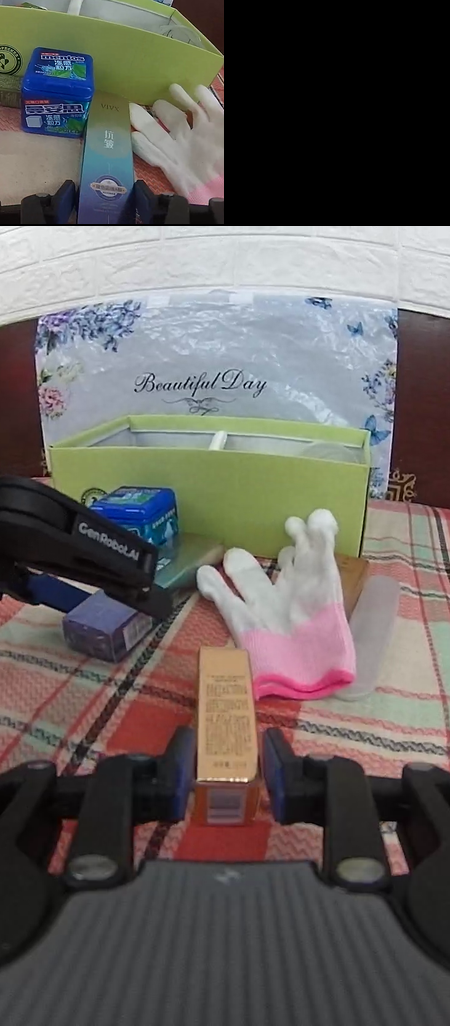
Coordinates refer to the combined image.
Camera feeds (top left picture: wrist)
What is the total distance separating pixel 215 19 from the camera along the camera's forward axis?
44.6 centimetres

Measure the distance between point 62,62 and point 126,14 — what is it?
20.3 centimetres

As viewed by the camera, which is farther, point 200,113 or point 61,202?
point 200,113

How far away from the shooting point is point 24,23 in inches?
6.78

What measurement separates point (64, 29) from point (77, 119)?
7.7 cm

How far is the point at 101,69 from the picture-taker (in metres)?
0.219

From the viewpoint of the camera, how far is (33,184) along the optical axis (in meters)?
0.152

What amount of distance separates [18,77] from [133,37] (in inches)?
4.35

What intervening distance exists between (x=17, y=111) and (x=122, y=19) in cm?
22.5

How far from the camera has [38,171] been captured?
162mm

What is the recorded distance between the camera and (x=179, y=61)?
22.7 cm

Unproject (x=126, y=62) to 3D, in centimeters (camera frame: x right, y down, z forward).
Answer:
(1.4, -4.8, 21.8)

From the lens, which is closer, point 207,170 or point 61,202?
point 61,202

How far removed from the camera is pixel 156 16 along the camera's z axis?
344mm

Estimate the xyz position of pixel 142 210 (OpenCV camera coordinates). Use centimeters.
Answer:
(1.6, 5.1, 11.3)

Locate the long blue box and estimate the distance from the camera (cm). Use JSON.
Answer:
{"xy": [107, 168], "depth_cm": 15.7}

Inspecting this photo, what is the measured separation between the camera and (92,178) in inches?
5.77
